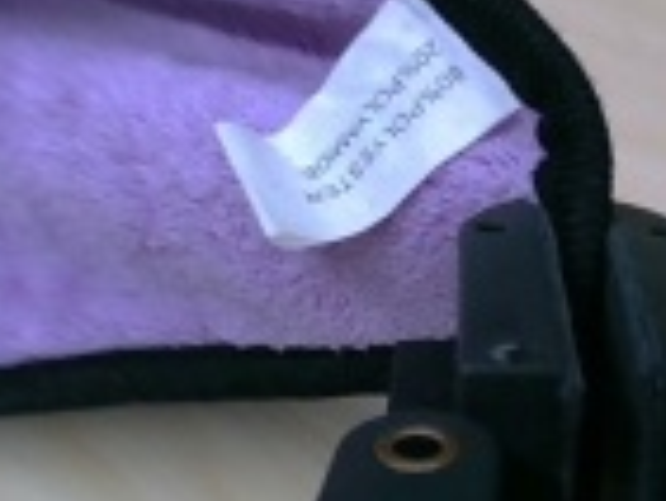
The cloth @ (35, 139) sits 16 centimetres from the camera.
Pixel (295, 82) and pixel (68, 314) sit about 5 centimetres from each other.
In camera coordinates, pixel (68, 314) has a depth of 16 centimetres.
